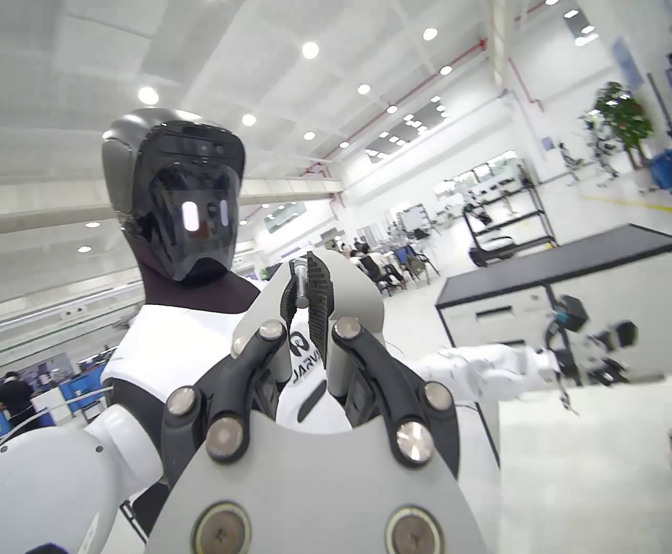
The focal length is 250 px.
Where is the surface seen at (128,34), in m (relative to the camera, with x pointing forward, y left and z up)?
(2.556, 2.171, 2.572)

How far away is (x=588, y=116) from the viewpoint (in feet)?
13.556

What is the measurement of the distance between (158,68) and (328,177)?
519.5 centimetres

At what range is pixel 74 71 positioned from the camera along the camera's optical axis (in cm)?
259.3

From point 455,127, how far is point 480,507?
285.71 inches

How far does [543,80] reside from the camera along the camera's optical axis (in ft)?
14.987

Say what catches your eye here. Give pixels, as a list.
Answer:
- small metal bolt (299, 286)

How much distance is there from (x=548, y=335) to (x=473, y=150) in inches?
276.64

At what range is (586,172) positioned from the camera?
4380 mm

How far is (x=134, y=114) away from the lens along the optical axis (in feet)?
0.936

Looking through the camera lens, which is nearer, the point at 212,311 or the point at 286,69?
the point at 212,311

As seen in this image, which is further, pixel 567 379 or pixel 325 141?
pixel 325 141

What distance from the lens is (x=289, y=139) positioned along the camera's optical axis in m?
5.794

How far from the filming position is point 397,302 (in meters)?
4.527

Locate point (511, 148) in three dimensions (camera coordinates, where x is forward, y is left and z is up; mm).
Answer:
(5475, -4246, 2698)

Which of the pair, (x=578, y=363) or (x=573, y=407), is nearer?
(x=578, y=363)

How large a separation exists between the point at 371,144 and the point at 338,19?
12.832ft

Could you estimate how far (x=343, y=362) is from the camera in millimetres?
86
